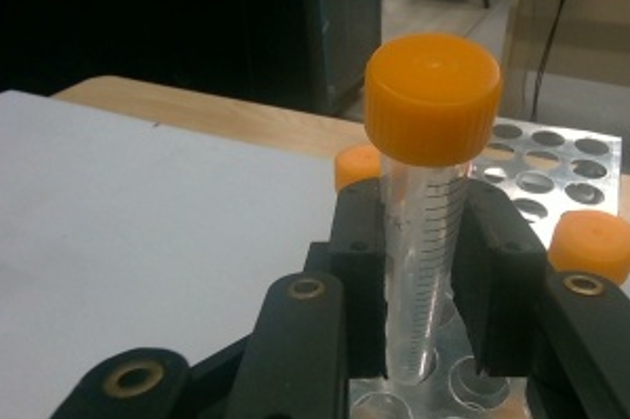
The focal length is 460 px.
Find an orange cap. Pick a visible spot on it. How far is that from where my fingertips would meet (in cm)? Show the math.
Where the fingertips would meet: at (421, 249), depth: about 11.2 cm
Orange cap: at (432, 72), depth: about 6.0 cm
Forward = object depth - fingertip depth = 6.0 - 11.2 = -5.2 cm
Right of the fingertips: about -0.3 cm
Down from the fingertips: about -2.6 cm
Distance = sqrt(forward^2 + right^2 + down^2) = sqrt((-5.2)^2 + (-0.3)^2 + (-2.6)^2) = 5.8 cm
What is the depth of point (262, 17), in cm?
135.4
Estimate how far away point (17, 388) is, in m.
0.223
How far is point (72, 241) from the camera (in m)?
0.305
